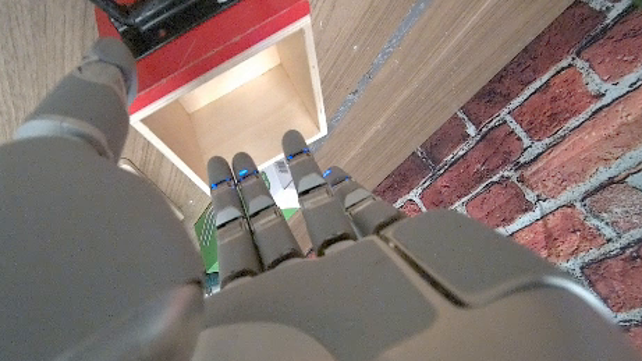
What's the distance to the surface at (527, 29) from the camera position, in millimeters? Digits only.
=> 494
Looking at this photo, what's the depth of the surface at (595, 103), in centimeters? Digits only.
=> 47.4
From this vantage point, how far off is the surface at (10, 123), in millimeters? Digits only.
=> 205
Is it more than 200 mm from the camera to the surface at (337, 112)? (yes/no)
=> Yes
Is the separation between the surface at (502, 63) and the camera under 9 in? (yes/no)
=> No
